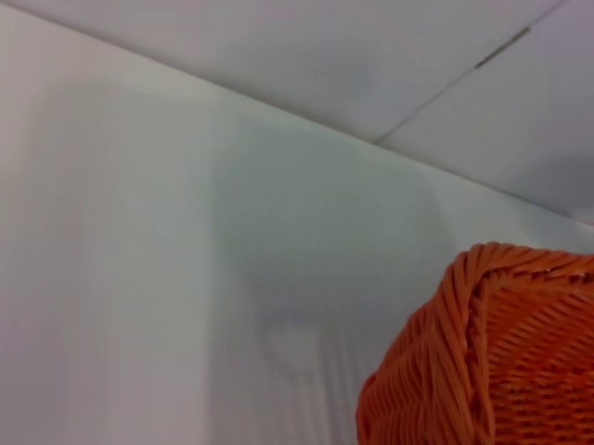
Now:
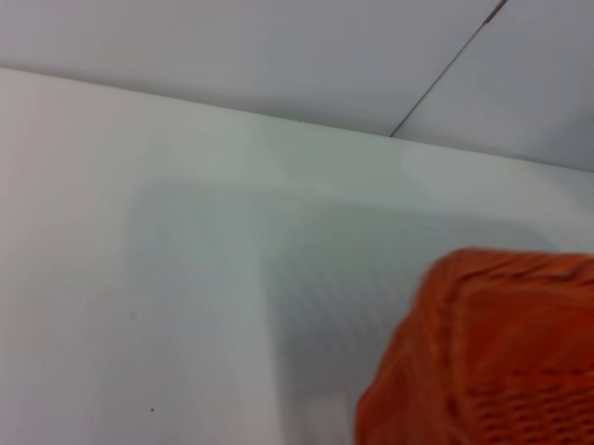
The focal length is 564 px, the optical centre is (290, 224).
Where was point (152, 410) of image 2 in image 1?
[155, 343]
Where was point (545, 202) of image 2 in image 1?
[487, 223]
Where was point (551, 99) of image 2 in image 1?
[510, 138]
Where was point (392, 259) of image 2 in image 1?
[357, 251]
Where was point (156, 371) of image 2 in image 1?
[161, 313]
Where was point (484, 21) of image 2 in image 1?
[470, 66]
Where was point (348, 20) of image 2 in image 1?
[360, 44]
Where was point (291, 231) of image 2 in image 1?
[280, 214]
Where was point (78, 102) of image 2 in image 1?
[117, 70]
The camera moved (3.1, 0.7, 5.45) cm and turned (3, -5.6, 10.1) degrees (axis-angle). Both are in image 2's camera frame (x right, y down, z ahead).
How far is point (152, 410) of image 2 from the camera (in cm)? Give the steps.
Same point in image 1: (155, 343)
Lens distortion: small
Without the rotation = (155, 343) rotated by (-3, 5.6, -10.1) degrees = (236, 389)
Disparity in x = 236 - 152 = 84 px
Pixels from centre = 236 - 290 = -54 px
Depth = (focal length * move right - pixels from centre * move ahead) / disparity = (564 * 3.1 - (-54) * 5.45) / 84 = (1748.4 - (-294.3)) / 84 = 2042.7 / 84 = 24.3 cm
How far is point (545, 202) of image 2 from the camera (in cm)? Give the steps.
Same point in image 1: (487, 223)
Lens distortion: small
Without the rotation = (487, 223) rotated by (-3, 5.6, -10.1) degrees = (550, 212)
Disparity in y = 212 - 202 = 10 px
Pixels from centre = 212 - 224 = -12 px
Depth = (focal length * move down - pixels from centre * move ahead) / disparity = (564 * 0.7 - (-12) * 5.45) / 10 = (394.8 - (-65.4)) / 10 = 460.2 / 10 = 46.0 cm
